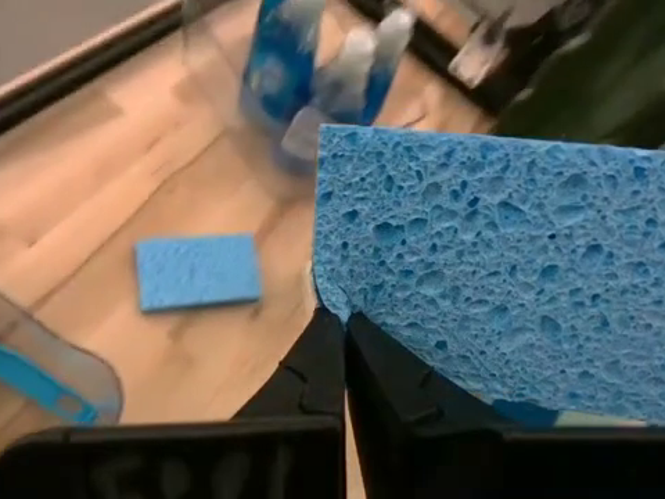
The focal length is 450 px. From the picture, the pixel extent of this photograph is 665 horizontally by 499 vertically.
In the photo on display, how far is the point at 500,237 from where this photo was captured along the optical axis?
112 millimetres

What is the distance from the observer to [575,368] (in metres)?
0.117

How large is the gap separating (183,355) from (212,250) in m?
0.095

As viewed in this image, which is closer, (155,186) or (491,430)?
(491,430)

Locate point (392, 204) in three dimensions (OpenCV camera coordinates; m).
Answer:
(0.015, -0.011, 0.112)

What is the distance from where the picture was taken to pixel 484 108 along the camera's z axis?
685 millimetres

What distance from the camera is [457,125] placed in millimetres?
644

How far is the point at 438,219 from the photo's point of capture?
112 mm

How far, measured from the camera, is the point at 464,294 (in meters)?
0.114

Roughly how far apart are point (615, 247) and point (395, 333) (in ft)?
0.183

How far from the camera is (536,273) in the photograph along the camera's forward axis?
0.112m

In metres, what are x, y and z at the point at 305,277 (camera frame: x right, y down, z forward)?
(-0.027, 0.028, 0.440)

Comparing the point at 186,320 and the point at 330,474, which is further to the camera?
the point at 186,320

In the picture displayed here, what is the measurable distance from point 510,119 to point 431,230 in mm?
150

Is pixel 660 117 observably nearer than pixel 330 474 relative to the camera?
No

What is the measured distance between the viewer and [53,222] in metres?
0.365

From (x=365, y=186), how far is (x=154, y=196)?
35.0cm
